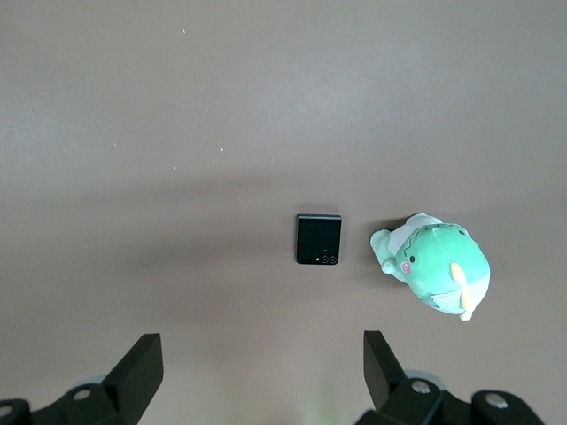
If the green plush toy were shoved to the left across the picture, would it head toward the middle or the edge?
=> the middle
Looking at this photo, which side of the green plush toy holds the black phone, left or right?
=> left
